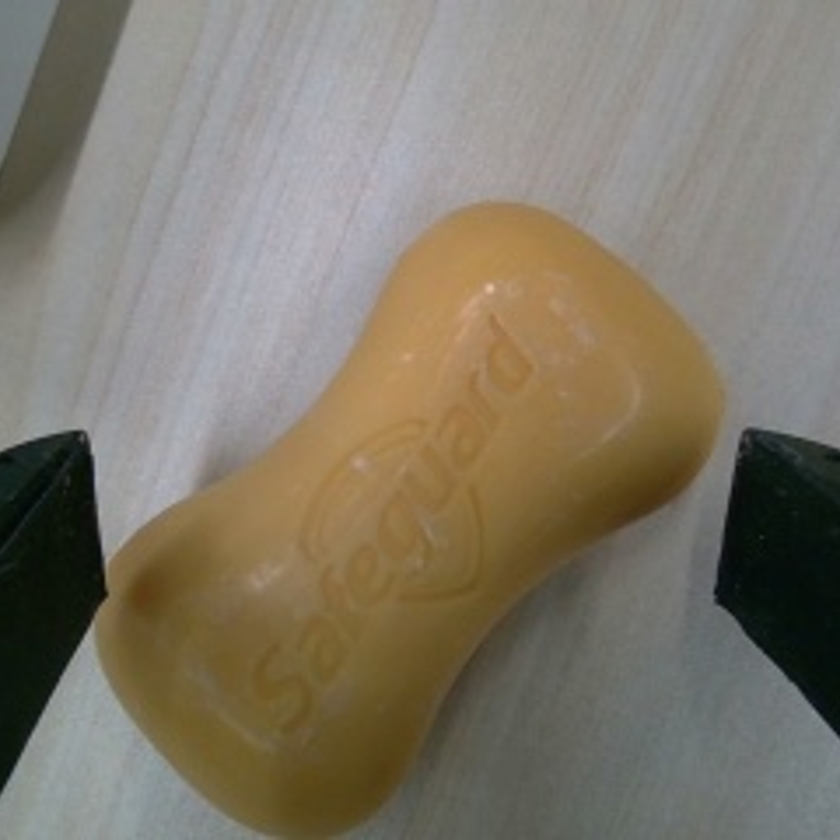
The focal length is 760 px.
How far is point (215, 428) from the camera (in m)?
0.13
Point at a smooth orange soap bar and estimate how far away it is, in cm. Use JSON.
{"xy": [509, 428], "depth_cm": 9.8}
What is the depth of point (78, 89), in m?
0.14
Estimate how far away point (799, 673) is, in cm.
8.2
